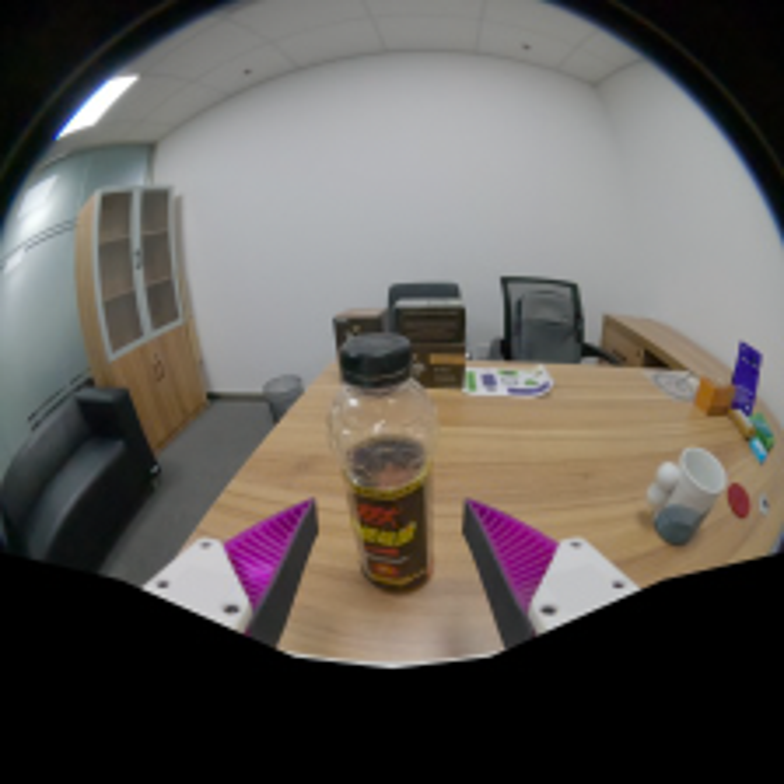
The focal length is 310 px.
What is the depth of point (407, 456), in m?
0.18
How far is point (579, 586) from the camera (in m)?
0.06
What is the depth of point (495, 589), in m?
0.09
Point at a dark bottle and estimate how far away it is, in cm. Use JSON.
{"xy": [383, 425], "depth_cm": 17.1}
